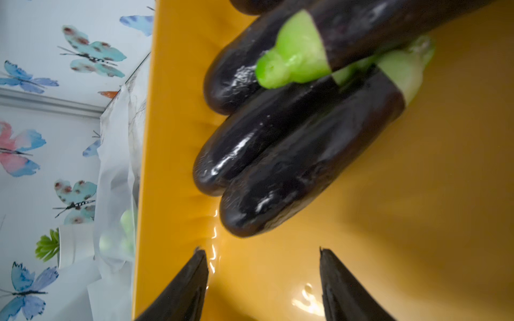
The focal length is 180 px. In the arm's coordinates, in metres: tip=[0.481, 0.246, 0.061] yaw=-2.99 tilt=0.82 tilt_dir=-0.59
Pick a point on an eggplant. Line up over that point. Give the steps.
Eggplant: pixel (370, 29)
Going straight down, the gripper lands at: (300, 235)
Gap right in the picture ≈ 0.052 m
Gap up in the picture ≈ 0.093 m
Picture right, in the arm's axes = (cos(yaw), sin(yaw)) = (cos(-2.99), sin(-2.99)) = (-0.989, -0.151)
Picture up, in the arm's axes = (-sin(yaw), cos(yaw)) = (0.151, -0.989)
Move = gap right · picture right + gap up · picture up = 0.052 · (-0.989, -0.151) + 0.093 · (0.151, -0.989) = (-0.037, -0.100) m
New position = tip + move = (0.481, 0.246) + (-0.037, -0.100) = (0.444, 0.146) m
Distance to move = √((-0.037)² + (-0.100)²) = 0.107 m
Lined up already (within 0.02 m)? 0.107 ≥ 0.02, so no
